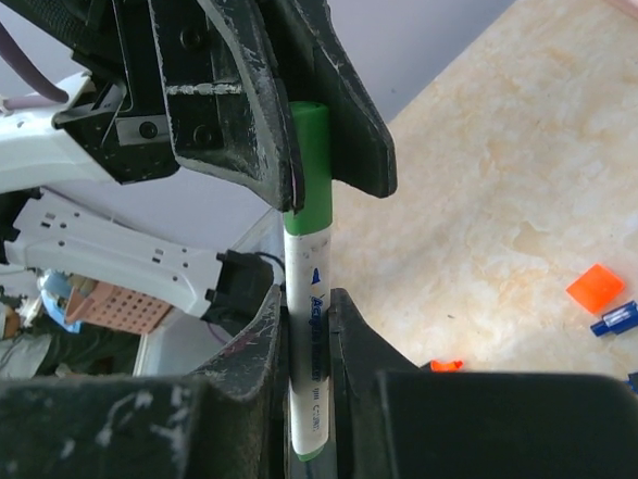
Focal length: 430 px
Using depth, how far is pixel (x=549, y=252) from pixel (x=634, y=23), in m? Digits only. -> 0.244
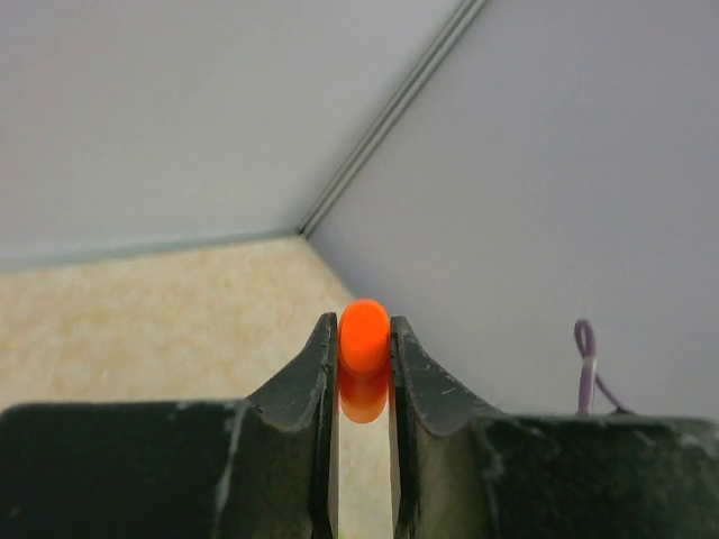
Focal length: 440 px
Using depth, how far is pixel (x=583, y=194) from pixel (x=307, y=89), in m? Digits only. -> 0.498
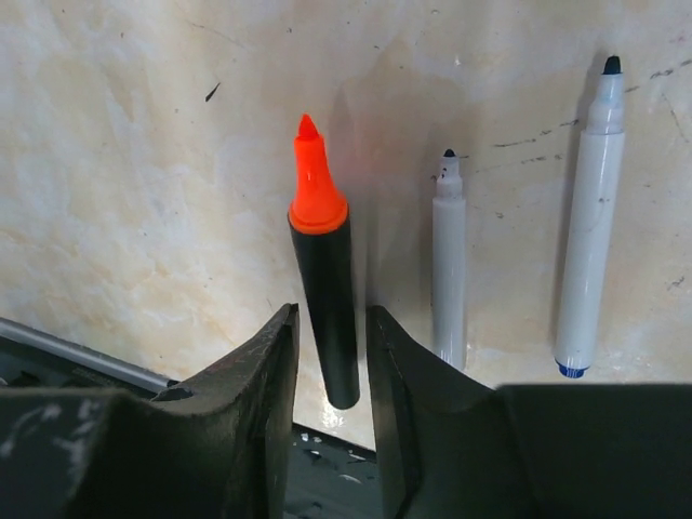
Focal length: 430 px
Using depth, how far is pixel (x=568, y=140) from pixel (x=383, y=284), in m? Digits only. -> 0.070
